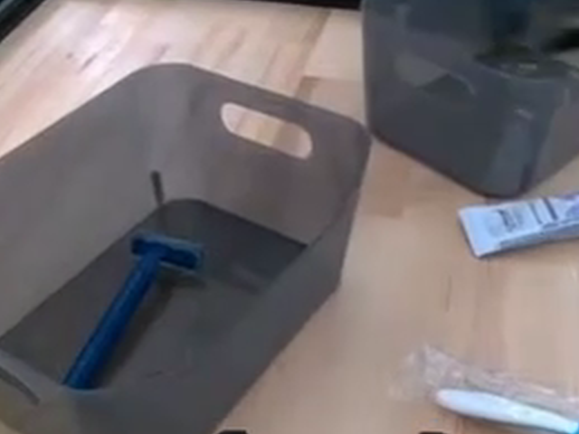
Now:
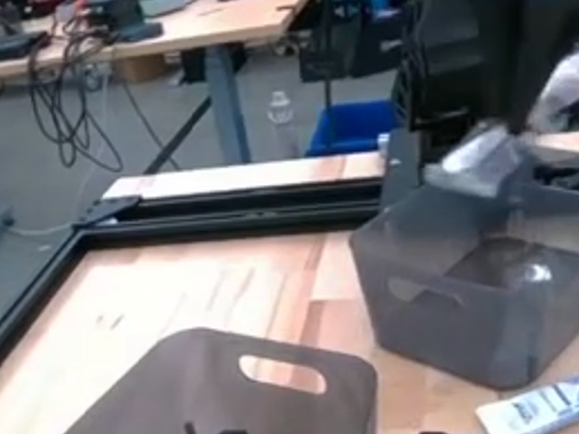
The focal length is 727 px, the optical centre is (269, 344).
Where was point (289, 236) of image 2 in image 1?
[290, 5]
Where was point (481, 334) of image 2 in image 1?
[483, 130]
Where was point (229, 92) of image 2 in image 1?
out of view
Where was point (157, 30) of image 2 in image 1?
out of view
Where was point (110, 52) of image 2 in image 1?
out of view
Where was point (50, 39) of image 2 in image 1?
out of view
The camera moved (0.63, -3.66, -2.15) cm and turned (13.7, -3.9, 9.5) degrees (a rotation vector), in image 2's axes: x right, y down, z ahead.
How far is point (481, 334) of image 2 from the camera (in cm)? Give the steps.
Same point in image 1: (483, 130)
Lens distortion: small
Without the rotation = (483, 130) rotated by (-13.7, 3.9, -9.5) degrees = (503, 271)
Disparity in y = 271 − 334 = -63 px
Pixels from centre = 271 − 344 = -73 px
Depth = (focal length × move down − pixels from centre × move ahead) ÷ disparity = (727 × (-3.66) − (-73) × (-2.15)) ÷ (-63) = (-2660.82 − 156.95) ÷ (-63) = -2817.77 ÷ (-63) = 44.7 cm
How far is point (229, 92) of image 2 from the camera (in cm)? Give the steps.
Same point in image 1: out of view, so can't triangulate
Depth ≈ 228.9 cm
